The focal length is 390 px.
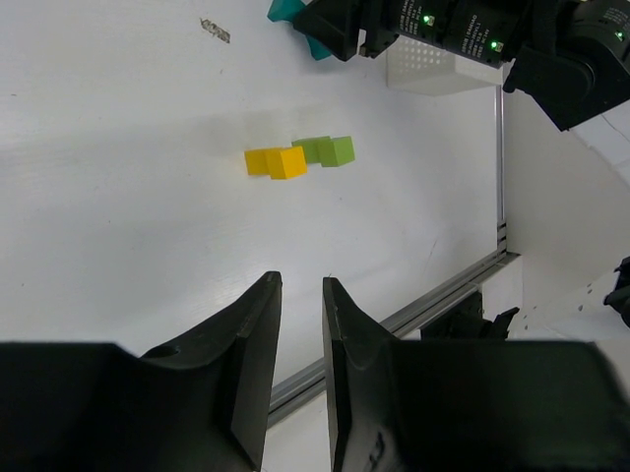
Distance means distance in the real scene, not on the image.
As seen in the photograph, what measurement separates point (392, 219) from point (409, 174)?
74 millimetres

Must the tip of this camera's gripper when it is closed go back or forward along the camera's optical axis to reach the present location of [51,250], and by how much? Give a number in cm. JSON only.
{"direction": "forward", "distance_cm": 14.6}

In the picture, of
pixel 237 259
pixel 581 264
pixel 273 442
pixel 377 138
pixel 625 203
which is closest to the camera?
pixel 237 259

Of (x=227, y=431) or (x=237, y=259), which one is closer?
(x=227, y=431)

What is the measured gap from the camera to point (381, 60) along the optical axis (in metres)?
0.506

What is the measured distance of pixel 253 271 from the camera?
416 millimetres

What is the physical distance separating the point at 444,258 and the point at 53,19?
0.595 meters

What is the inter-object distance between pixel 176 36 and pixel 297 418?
1.423 feet

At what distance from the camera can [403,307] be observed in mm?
602

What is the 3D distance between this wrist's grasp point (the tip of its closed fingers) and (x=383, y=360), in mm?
109

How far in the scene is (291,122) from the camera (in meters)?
0.427

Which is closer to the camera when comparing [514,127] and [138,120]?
[138,120]

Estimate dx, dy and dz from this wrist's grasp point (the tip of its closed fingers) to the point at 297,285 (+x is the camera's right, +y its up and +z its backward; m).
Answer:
(-0.014, -0.038, -0.309)

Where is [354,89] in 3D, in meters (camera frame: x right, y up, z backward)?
(0.050, 0.187, -0.483)

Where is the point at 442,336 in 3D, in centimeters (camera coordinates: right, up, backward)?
(22.1, -16.9, -67.0)

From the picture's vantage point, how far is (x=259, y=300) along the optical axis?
4.56 inches

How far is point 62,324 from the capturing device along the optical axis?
306mm

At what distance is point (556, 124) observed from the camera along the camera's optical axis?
29.9cm

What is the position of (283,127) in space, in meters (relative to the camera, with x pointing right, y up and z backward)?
(-0.035, 0.122, -0.420)

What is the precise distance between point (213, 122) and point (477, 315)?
0.608m

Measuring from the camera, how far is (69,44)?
0.944 feet

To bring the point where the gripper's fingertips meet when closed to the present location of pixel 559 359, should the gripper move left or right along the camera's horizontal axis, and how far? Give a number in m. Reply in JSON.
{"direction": "right", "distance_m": 0.027}

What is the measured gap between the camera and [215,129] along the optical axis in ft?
1.214

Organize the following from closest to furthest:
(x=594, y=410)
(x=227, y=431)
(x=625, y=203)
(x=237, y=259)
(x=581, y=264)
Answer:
1. (x=594, y=410)
2. (x=227, y=431)
3. (x=237, y=259)
4. (x=625, y=203)
5. (x=581, y=264)

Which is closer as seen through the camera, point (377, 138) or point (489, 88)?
point (377, 138)

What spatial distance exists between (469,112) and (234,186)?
18.48 inches

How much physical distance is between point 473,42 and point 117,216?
0.323 m
